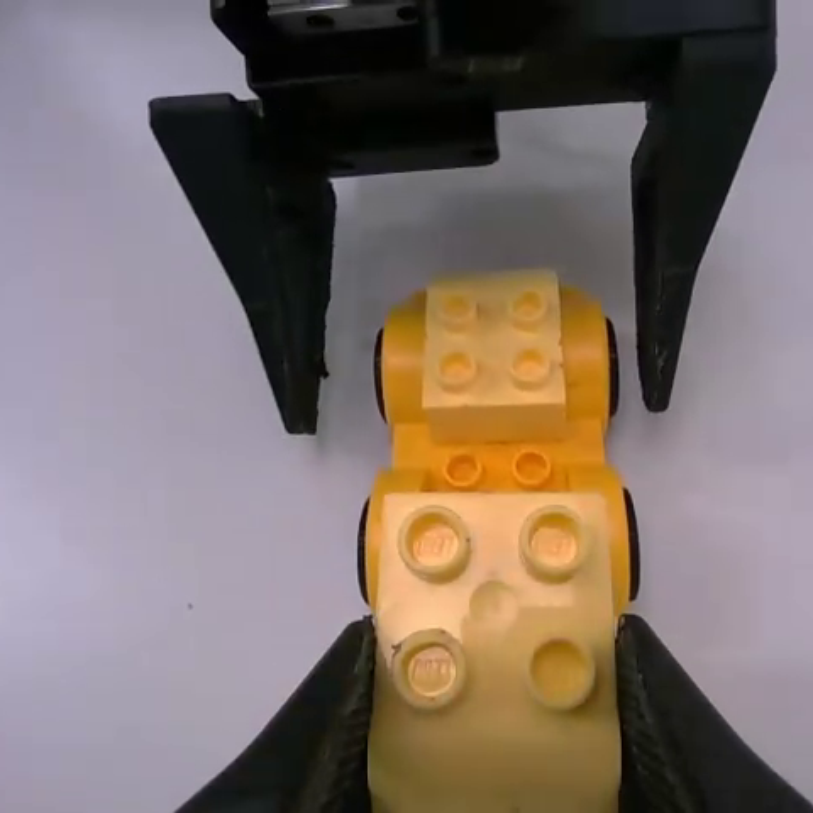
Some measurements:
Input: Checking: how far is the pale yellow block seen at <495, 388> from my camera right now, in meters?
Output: 0.15 m
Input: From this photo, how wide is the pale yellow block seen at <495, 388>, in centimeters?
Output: 3 cm
